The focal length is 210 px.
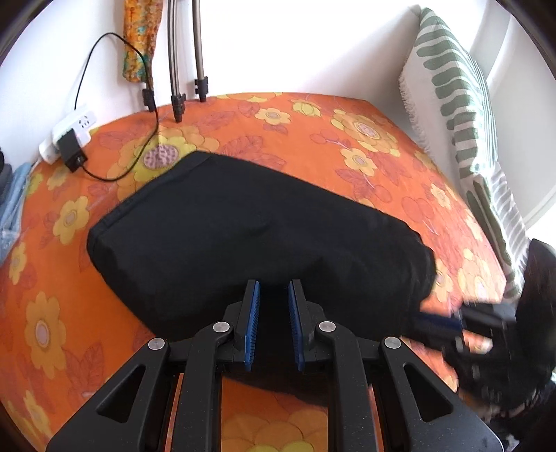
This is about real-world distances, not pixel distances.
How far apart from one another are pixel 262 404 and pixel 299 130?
1.230 ft

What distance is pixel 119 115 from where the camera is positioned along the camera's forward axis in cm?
29.1

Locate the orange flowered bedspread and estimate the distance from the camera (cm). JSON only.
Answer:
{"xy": [348, 139], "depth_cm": 35.2}

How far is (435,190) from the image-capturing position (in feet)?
1.10

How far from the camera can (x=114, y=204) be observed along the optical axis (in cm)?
20.3

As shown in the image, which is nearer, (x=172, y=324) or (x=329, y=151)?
(x=172, y=324)

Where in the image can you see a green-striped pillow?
[451, 87]

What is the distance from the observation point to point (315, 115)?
38.0 cm

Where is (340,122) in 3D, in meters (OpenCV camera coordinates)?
(0.136, -0.221, 0.384)

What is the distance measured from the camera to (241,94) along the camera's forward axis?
379 millimetres

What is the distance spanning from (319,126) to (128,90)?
37.2 cm

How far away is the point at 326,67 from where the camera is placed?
392 mm

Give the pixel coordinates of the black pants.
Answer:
(243, 244)

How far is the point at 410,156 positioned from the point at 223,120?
39.0 cm

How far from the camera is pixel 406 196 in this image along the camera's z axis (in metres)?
0.30

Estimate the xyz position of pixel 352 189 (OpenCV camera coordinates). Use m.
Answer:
(0.108, -0.056, 0.278)

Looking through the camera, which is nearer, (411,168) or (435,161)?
(411,168)

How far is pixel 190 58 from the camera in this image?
0.889ft

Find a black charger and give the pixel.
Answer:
[69, 139]

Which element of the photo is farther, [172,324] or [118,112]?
[118,112]

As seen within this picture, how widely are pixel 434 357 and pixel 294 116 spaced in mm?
440
